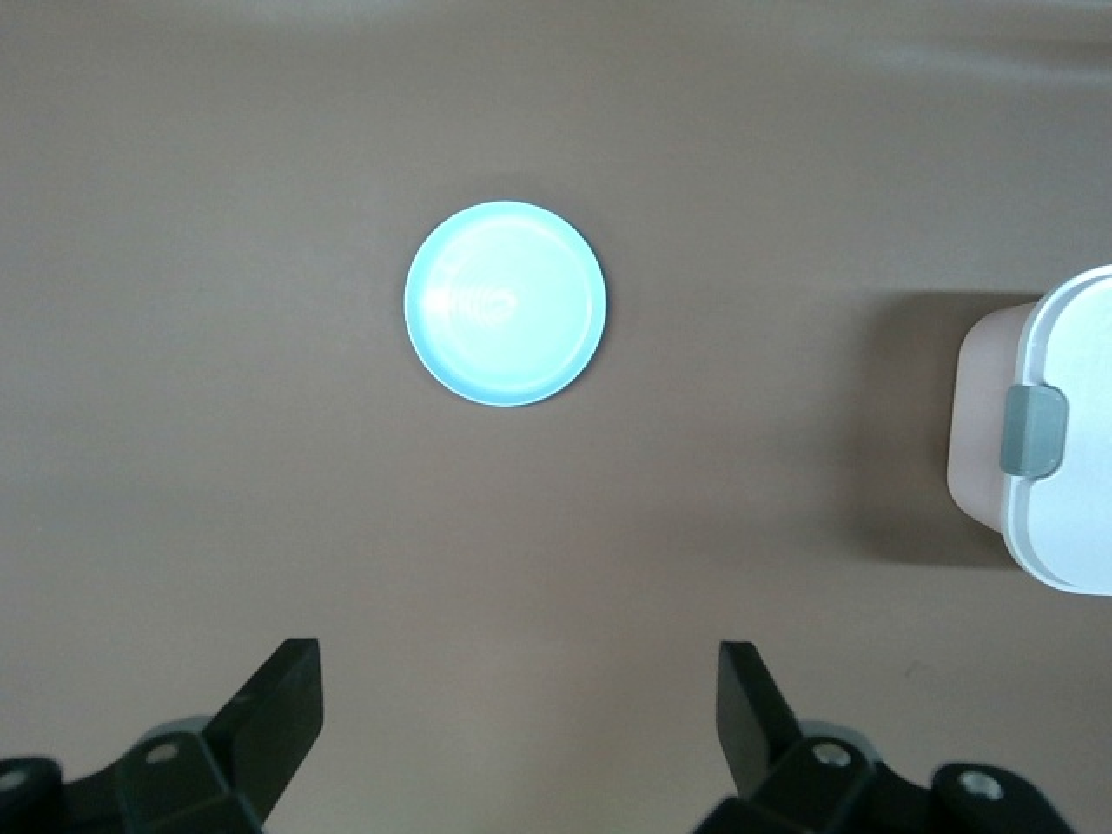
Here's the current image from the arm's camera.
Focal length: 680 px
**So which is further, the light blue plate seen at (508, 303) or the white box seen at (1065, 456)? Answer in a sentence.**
Comparing the white box seen at (1065, 456) and the light blue plate seen at (508, 303), the more distant object is the light blue plate.

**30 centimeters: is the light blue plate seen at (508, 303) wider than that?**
No.

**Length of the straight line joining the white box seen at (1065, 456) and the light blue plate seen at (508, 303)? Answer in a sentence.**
A straight line from the white box seen at (1065, 456) to the light blue plate seen at (508, 303) would be 46 centimeters long.

